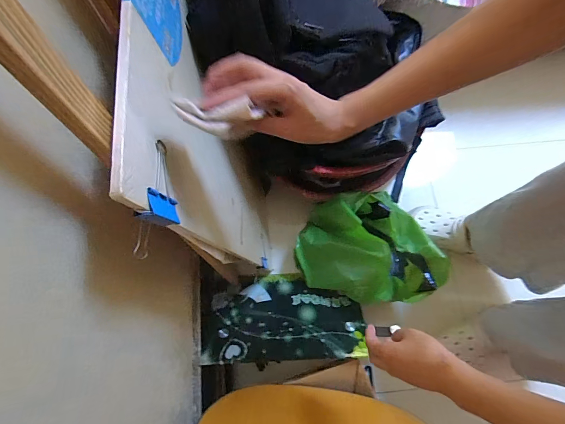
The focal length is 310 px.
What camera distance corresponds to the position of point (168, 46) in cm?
37.2

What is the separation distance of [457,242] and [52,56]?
821 millimetres

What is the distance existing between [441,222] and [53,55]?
0.803 metres

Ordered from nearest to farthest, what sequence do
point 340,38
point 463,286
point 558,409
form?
point 558,409 → point 340,38 → point 463,286

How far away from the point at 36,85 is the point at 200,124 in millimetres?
118

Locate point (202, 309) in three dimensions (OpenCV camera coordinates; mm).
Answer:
(-186, 228, 722)

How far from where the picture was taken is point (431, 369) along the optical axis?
0.339m

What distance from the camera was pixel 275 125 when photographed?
31.4 centimetres

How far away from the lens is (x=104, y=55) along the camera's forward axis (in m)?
0.369

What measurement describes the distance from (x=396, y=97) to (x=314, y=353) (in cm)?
51.9

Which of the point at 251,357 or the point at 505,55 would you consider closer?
the point at 505,55

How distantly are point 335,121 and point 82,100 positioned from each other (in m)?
0.222

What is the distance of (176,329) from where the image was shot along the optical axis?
1.849 feet

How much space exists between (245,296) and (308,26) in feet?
1.873

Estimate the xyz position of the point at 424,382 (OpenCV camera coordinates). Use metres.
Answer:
(0.167, 0.201, 0.365)

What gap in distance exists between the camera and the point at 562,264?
0.576 metres

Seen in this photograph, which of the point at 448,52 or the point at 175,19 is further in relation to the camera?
the point at 175,19

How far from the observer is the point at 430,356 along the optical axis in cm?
34.2

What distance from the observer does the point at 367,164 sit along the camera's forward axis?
651 mm

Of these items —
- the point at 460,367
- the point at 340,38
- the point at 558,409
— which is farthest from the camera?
the point at 340,38

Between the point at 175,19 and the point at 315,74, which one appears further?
the point at 315,74

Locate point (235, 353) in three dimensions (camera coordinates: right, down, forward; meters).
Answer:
(-0.095, 0.288, 0.630)

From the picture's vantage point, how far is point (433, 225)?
0.781 metres
